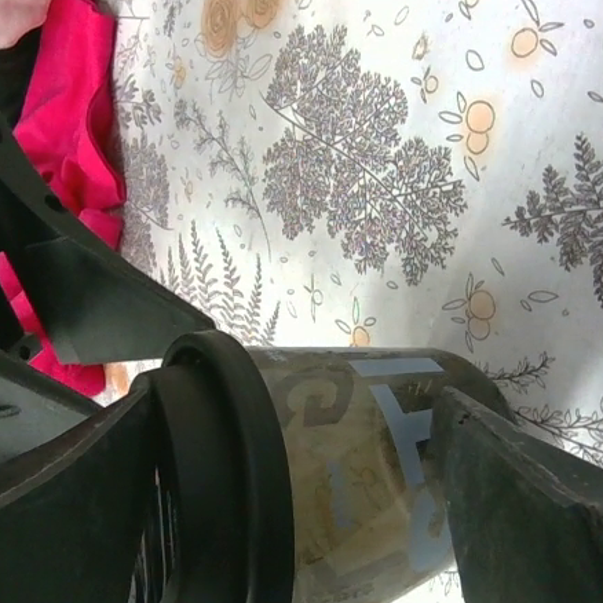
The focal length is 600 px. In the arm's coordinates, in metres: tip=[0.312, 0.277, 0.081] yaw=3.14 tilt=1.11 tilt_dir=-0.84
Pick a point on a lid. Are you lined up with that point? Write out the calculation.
Lid: pixel (233, 483)
Where the gripper would land if lowered straight down: (295, 398)
Gap right in the image ≈ 0.014 m, ignoring height (the point only appears left of the landing spot because of the viewpoint)
Gap up in the image ≈ -0.011 m
Image right, in the arm's axes = (cos(yaw), sin(yaw)) = (cos(3.14), sin(3.14)) = (-1.000, 0.002)
Image up, in the arm's axes = (-sin(yaw), cos(yaw)) = (-0.002, -1.000)
Move = gap right * image right + gap up * image up = 0.014 * (-1.000, 0.002) + (-0.011) * (-0.002, -1.000) = (-0.014, 0.011) m
New position = tip + move = (0.312, 0.277) + (-0.014, 0.011) = (0.298, 0.288) m
Length of the move = sqrt((-0.014)^2 + 0.011^2) = 0.018 m
Lined up (within 0.02 m)? 0.018 < 0.02, so yes
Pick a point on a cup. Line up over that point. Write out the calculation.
Cup: pixel (357, 456)
Where the gripper would land if lowered straight down: (295, 398)
Gap right in the image ≈ 0.018 m
Gap up in the image ≈ -0.011 m
Image right, in the arm's axes = (cos(yaw), sin(yaw)) = (cos(3.14), sin(3.14)) = (-1.000, 0.002)
Image up, in the arm's axes = (-sin(yaw), cos(yaw)) = (-0.002, -1.000)
Move = gap right * image right + gap up * image up = 0.018 * (-1.000, 0.002) + (-0.011) * (-0.002, -1.000) = (-0.018, 0.011) m
New position = tip + move = (0.312, 0.277) + (-0.018, 0.011) = (0.294, 0.288) m
Length of the move = sqrt((-0.018)^2 + 0.011^2) = 0.021 m
Lined up to begin with (within 0.02 m)? 0.021 >= 0.02, so no
